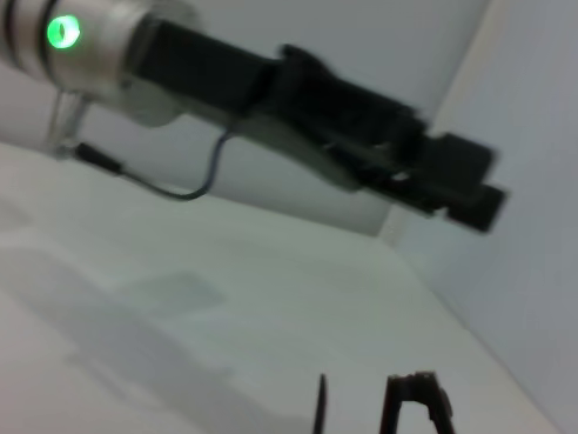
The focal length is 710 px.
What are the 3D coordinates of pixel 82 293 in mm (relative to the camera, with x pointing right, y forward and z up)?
(-126, 437, -47)

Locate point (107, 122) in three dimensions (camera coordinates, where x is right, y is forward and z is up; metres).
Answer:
(-0.162, 0.642, 0.084)

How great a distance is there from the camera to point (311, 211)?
737mm

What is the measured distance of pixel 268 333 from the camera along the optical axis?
487mm

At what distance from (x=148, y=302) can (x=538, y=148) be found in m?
0.354

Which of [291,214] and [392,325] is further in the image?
[291,214]

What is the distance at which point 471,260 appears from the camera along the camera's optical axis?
65.1 centimetres

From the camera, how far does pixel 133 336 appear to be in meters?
0.417

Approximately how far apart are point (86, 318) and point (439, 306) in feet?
1.176

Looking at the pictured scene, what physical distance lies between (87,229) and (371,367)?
0.229 m

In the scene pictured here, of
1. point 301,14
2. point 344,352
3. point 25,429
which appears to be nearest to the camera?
point 25,429

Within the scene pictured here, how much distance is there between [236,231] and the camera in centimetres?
62.3

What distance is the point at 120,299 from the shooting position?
0.448 metres

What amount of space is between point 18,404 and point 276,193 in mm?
417

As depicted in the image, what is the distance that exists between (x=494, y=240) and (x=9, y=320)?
1.355 ft

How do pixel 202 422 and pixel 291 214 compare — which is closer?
pixel 202 422

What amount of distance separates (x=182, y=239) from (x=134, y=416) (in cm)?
22.3

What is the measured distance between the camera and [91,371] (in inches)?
14.74

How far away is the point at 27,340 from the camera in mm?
377

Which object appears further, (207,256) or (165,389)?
(207,256)

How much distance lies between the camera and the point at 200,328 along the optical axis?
1.492 feet

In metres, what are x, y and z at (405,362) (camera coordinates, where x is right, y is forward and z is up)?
(0.088, 0.533, -0.110)

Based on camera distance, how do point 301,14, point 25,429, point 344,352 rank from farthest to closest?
point 301,14 > point 344,352 > point 25,429
